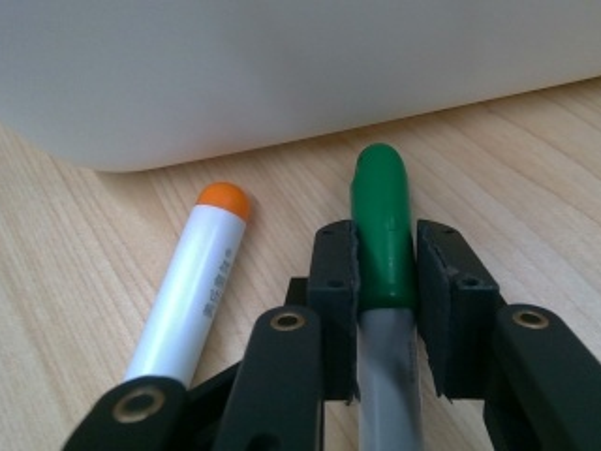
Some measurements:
Looking at this image, is the orange-capped marker at (168, 354) placed to the right or the left of the green-capped marker at (380, 186)? left
Is the width of the green-capped marker at (380, 186) shorter than 3 centimetres? Return a boolean. true
To be placed on the orange-capped marker at (168, 354), does the green-capped marker at (380, 186) have to go down or up in the frame? down
